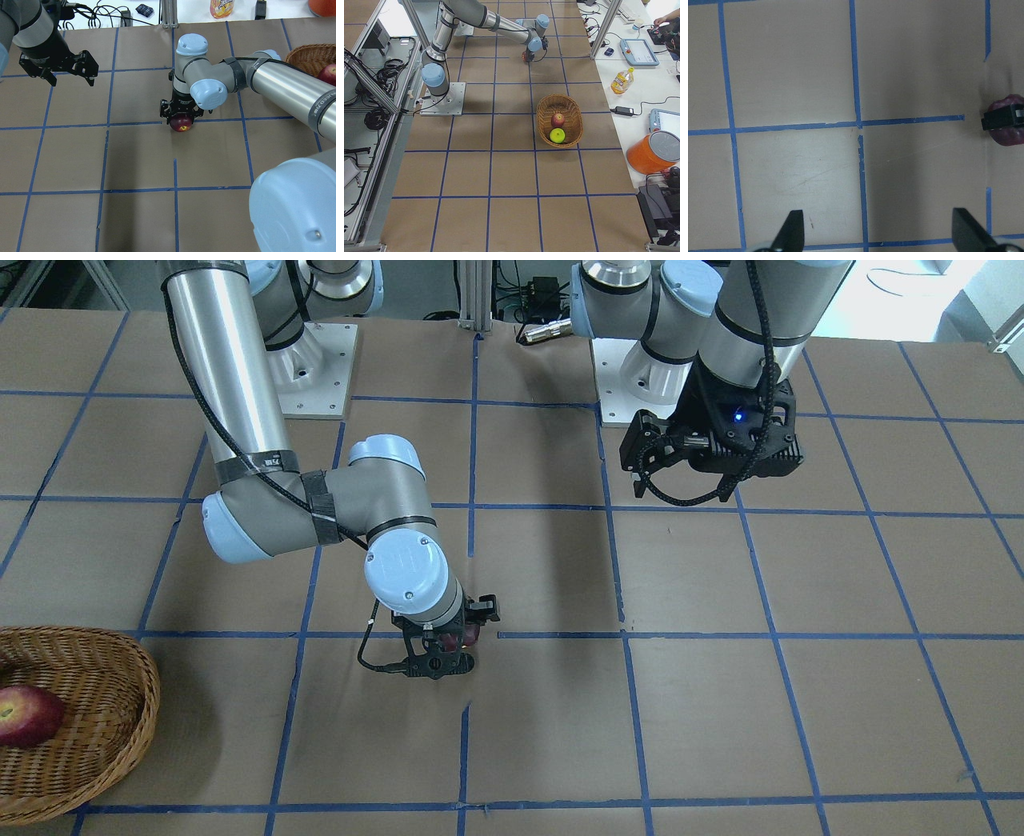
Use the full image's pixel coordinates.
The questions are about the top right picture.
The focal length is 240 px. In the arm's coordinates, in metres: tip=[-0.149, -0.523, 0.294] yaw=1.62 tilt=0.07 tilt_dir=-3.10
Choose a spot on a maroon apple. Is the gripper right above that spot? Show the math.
Maroon apple: at (1009, 138)
Going straight down, the gripper lands at: (865, 150)
Error right in the picture: about 0.234 m
Error up in the picture: about 0.024 m
Picture right, in the arm's axes = (cos(yaw), sin(yaw)) = (cos(1.62), sin(1.62)) = (-0.049, 0.999)
Picture up, in the arm's axes = (-sin(yaw), cos(yaw)) = (-0.999, -0.049)
Move = error right * picture right + error up * picture up = 0.234 * (-0.049, 0.999) + 0.024 * (-0.999, -0.049) = (-0.035, 0.233) m
Goal = tip + move = (-0.149, -0.523) + (-0.035, 0.233) = (-0.184, -0.290) m
Distance to move = sqrt((-0.035)^2 + 0.233^2) = 0.236 m
Lined up (within 0.02 m)? 0.236 >= 0.02, so no
